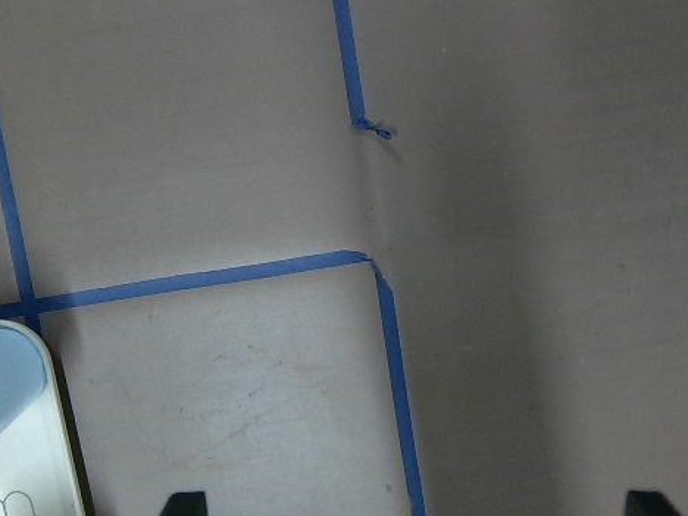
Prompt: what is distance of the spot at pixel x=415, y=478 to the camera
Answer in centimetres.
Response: Somewhere near 47.0 cm.

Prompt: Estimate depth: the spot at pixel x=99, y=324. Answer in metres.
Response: Maybe 0.471 m.

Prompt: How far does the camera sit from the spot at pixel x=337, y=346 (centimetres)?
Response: 46.4 cm from the camera.

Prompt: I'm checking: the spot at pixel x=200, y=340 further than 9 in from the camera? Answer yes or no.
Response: yes

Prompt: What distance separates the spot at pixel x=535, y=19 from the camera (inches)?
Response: The camera is 17.2 in from the spot at pixel x=535, y=19.

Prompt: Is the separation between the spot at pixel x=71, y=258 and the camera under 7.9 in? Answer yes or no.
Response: no

